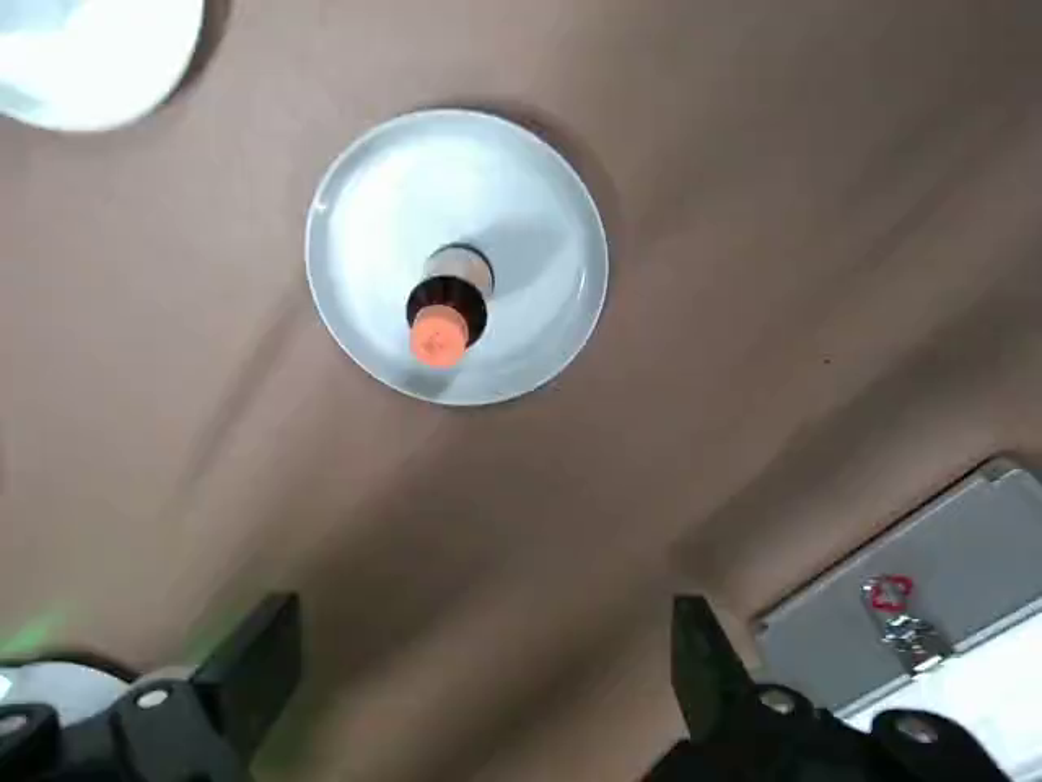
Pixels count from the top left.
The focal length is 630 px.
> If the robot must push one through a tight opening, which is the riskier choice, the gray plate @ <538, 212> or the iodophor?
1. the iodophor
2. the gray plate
2.
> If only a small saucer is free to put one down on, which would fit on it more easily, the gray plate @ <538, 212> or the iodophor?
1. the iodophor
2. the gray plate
1.
